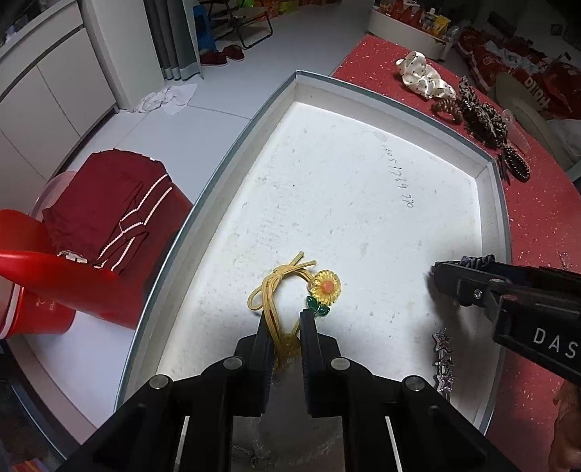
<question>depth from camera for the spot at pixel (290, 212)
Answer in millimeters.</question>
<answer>156</answer>
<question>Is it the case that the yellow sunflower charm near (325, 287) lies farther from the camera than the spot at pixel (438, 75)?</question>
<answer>nope</answer>
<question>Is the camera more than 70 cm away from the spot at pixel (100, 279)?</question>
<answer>nope</answer>
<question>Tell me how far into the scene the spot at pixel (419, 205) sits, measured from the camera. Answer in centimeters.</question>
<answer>16.7</answer>
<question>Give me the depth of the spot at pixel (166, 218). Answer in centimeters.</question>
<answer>48.0</answer>
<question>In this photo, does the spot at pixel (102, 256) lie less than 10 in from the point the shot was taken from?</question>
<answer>nope</answer>
